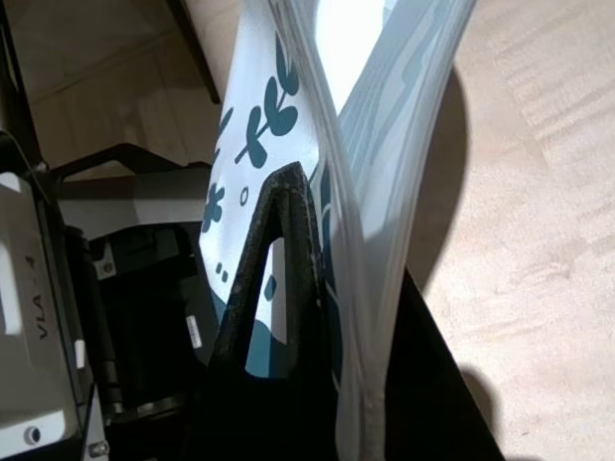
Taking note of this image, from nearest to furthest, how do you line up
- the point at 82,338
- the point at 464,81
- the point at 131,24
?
1. the point at 464,81
2. the point at 82,338
3. the point at 131,24

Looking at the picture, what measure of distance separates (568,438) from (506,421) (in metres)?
0.025

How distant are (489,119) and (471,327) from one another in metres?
0.097

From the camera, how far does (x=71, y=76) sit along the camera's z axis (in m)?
1.299

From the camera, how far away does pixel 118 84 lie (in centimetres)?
127.0

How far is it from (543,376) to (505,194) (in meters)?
0.080

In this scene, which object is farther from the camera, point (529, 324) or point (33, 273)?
point (33, 273)

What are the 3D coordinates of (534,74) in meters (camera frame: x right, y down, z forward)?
(0.106, -0.074, 0.305)

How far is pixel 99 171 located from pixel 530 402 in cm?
83.3

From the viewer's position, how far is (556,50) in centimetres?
30.6

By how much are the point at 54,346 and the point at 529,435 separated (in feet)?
1.036

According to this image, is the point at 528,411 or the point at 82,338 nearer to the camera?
the point at 528,411

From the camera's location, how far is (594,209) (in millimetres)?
290

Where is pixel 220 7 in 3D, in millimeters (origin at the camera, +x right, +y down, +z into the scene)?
(-48, -122, 340)

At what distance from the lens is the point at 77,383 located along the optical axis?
447mm

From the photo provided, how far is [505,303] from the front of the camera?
0.287 meters

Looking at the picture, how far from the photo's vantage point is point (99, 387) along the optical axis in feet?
1.668

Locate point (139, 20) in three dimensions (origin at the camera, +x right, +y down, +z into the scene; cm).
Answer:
(-35.2, -44.1, 129.5)

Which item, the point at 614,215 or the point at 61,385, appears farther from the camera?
the point at 61,385

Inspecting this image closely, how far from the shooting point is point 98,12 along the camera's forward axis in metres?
1.323

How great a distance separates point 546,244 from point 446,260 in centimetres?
4.4

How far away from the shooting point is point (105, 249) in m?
0.919

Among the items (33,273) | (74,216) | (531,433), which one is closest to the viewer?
(531,433)
